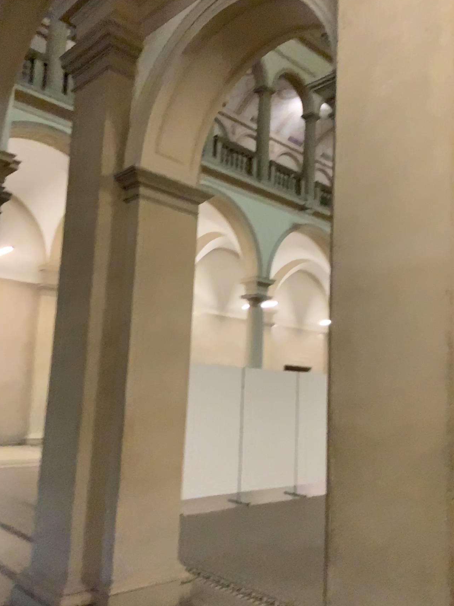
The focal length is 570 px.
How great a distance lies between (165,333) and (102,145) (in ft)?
4.88

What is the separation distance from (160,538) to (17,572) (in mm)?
1075

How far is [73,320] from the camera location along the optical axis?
4.10 m

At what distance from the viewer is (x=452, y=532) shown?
2.01 metres

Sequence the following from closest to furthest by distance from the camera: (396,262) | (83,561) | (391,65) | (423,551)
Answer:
(423,551) < (396,262) < (391,65) < (83,561)

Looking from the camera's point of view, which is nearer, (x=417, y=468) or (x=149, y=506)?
(x=417, y=468)

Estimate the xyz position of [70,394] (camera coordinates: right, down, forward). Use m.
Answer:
(-1.10, 0.64, 3.98)

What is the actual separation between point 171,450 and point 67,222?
1.91 meters

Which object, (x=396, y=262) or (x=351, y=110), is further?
(x=351, y=110)

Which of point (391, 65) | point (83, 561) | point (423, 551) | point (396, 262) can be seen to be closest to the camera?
point (423, 551)

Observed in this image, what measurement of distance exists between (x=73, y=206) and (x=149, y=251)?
0.74 m

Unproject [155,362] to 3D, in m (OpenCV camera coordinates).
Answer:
(-0.53, 0.44, 4.18)

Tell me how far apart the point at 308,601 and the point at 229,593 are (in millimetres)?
607

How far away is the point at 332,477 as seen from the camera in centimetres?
233

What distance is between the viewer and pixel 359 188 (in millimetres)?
2448

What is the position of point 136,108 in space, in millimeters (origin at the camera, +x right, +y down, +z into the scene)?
(-672, -1448, 4254)

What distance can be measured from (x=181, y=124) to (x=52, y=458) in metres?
2.63

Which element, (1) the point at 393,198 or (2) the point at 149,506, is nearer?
(1) the point at 393,198

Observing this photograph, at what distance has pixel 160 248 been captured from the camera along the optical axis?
14.1 ft

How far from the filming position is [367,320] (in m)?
2.32

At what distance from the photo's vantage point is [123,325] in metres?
4.12

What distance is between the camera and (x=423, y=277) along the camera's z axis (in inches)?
85.8

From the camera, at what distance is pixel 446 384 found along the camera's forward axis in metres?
2.06
